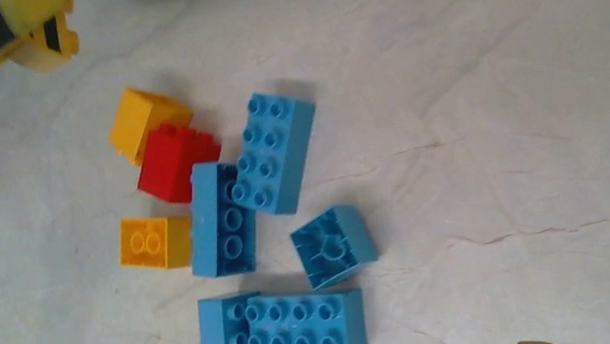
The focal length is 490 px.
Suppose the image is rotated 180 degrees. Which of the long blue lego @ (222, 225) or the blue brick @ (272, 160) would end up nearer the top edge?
The long blue lego.
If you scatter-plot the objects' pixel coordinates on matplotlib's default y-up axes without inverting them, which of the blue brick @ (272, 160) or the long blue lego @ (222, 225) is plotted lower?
The blue brick.
